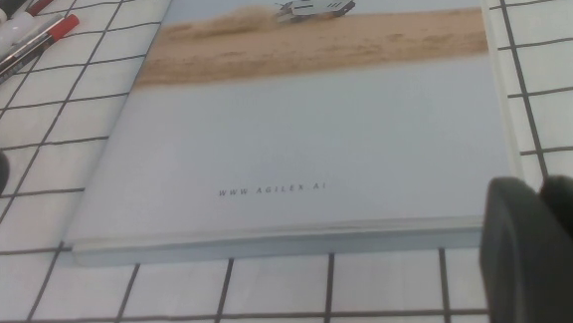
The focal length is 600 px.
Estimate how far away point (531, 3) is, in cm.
35.9
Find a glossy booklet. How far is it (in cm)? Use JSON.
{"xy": [318, 120], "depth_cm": 32.3}
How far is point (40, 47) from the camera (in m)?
0.466
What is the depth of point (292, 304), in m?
0.258
